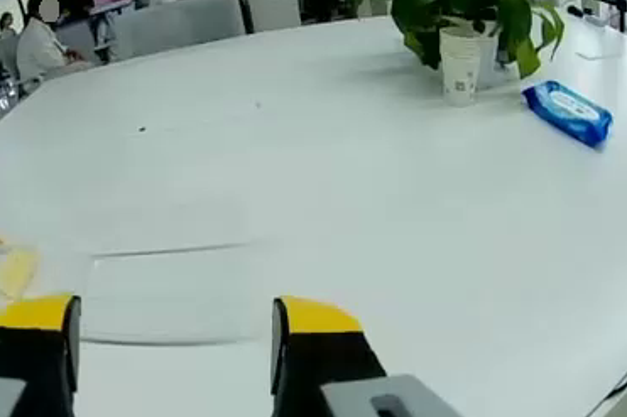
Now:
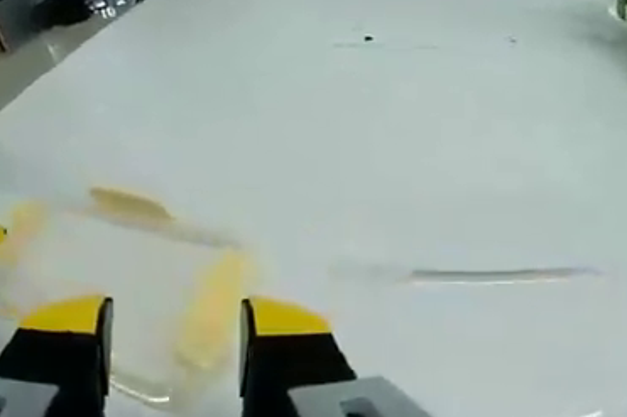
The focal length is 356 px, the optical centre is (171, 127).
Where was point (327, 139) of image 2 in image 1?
[90, 198]
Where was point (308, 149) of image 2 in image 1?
[79, 204]
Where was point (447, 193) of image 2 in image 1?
[144, 217]
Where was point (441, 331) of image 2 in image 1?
[118, 279]
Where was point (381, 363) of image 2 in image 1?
[86, 292]
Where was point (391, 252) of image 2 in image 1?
[102, 247]
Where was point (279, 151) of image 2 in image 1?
[64, 207]
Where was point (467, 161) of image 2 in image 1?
[166, 198]
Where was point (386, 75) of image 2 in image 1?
[143, 153]
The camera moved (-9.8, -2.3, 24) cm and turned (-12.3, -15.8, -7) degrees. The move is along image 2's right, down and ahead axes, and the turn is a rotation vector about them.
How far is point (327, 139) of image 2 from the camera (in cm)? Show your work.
Match in image 1: (90, 198)
Lens distortion: too large to triangulate
Depth by eye: about 25.1 cm
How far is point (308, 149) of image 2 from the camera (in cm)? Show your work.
Match in image 1: (79, 204)
Lens distortion: too large to triangulate
Depth by eye: about 24.8 cm
